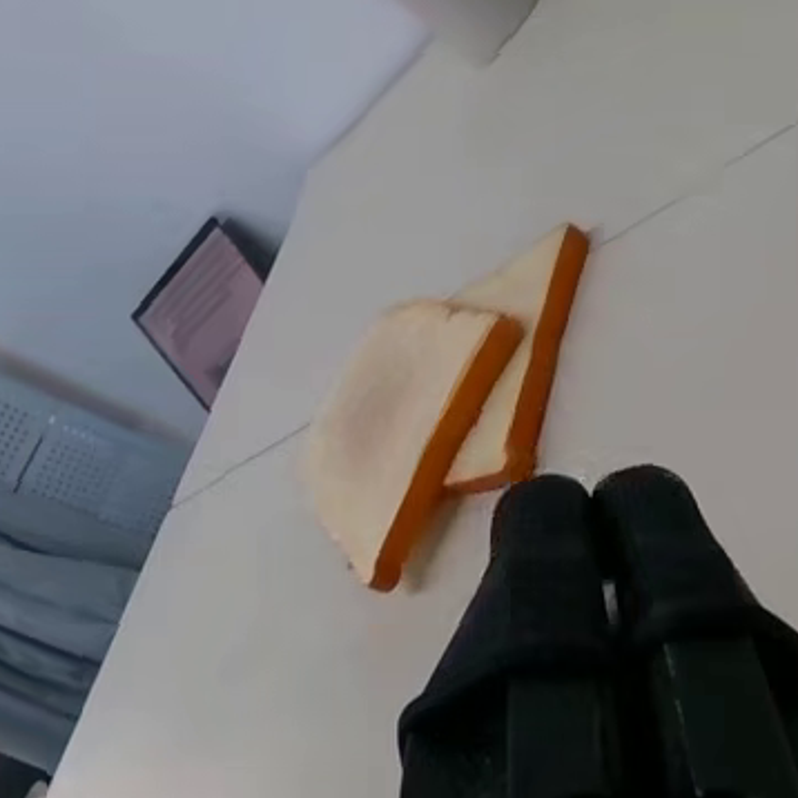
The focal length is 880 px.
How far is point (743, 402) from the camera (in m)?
0.230
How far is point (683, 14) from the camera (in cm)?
37.1
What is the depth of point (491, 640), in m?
0.067
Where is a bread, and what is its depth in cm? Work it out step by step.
Pixel: (388, 433)
Opposite edges: (335, 540), (455, 304)
Size in the image = sqrt((455 - 335)^2 + (540 - 304)^2) = 265 px
Physical size: about 10.7 cm
Depth = focal length * physical size / size in the image = 880 * 10.7 / 265 = 35.5 cm
